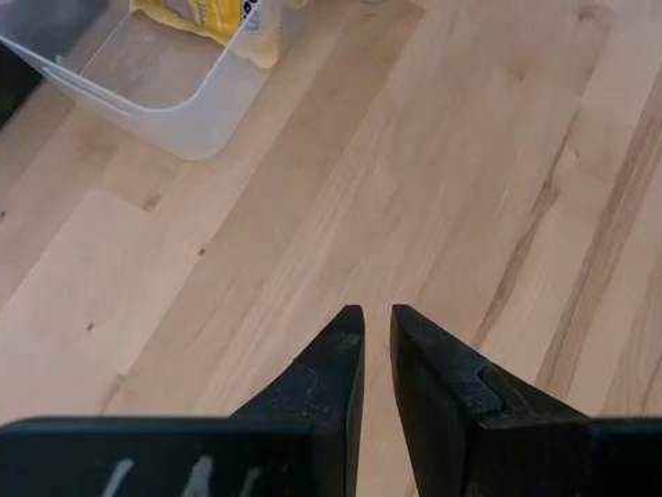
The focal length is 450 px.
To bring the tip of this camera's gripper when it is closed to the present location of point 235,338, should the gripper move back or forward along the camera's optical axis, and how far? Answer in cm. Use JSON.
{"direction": "forward", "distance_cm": 17.8}

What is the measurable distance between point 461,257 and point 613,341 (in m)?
0.116

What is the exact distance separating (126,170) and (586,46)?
36.6 cm

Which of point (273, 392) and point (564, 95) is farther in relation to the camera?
point (564, 95)

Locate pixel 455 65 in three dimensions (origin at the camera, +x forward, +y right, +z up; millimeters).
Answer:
(343, 97, 141)

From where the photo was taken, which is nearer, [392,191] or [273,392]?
[273,392]

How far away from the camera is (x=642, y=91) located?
1.124 ft

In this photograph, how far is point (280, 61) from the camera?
339 millimetres

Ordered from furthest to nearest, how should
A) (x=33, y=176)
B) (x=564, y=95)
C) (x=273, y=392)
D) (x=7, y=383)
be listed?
(x=564, y=95)
(x=33, y=176)
(x=7, y=383)
(x=273, y=392)

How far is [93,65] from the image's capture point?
33.3 cm

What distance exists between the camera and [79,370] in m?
0.279

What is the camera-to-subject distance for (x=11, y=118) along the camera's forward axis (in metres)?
0.320

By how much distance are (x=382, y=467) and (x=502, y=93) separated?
28.0cm

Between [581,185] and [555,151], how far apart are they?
0.104ft

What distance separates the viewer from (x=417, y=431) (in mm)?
85

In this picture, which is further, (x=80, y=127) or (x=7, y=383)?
(x=80, y=127)

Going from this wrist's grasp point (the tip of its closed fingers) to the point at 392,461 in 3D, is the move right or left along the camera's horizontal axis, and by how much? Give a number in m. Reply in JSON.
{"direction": "right", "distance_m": 0.025}

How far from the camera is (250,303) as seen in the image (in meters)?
0.293

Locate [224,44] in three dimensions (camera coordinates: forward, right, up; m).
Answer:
(0.332, -0.079, 0.150)

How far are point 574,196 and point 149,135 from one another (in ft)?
0.982

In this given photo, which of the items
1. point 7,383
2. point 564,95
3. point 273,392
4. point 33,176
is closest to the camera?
point 273,392

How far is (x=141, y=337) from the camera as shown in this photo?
28.5 cm

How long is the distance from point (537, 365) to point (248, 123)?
0.850 ft

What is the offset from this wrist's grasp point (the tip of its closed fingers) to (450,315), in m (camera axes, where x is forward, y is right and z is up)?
(0.186, 0.067, -0.024)

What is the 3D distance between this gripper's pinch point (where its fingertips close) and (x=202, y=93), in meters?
0.189

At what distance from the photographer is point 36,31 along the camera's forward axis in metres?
0.296

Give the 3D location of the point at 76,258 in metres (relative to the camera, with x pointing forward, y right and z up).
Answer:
(0.297, -0.168, -0.007)
